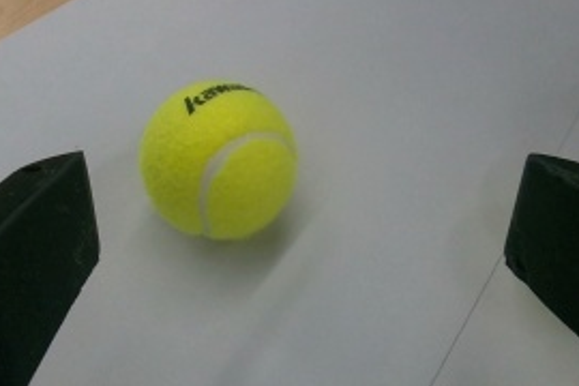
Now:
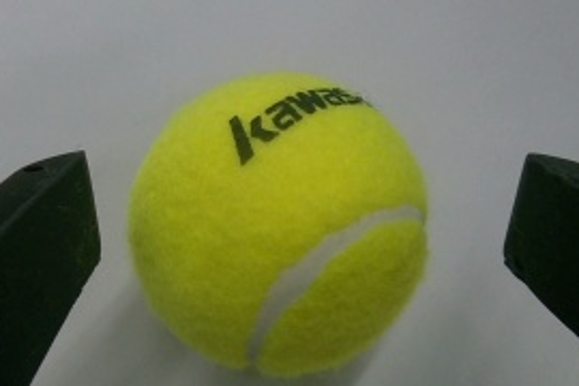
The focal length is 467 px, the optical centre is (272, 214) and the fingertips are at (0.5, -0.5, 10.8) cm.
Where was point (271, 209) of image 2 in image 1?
[202, 131]
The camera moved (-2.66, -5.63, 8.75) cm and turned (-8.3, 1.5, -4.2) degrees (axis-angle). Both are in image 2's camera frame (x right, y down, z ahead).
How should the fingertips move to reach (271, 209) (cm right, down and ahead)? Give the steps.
Same point in image 1: (202, 131)
Lens distortion: small
Corrected for the turn = (202, 131) rotated by (8.3, -1.5, 4.2) degrees = (196, 53)
Shift in y = 53 - 209 = -156 px
Pixels from centre = 53 - 214 = -161 px
Depth = (focal length · move down - pixels from centre · move ahead) / shift = (467 · (-5.63) - (-161) · 8.75) / (-156) = (-2629.21 - (-1408.75)) / (-156) = -1220.46 / (-156) = 7.8 cm
Right of the camera = (x - centre x) · depth / focal length = (271 - 272) · 7.8 / 467 = 0.0 cm
Down from the camera = (y - centre y) · depth / focal length = (209 - 214) · 7.8 / 467 = -0.1 cm
Offset = (right, down, depth) - fingertips = (0.0, -0.1, 7.8) - (0.5, -0.5, 10.8) = (-0.5, 0.4, -3.0) cm
Would closing now pinch that exact spot? maybe
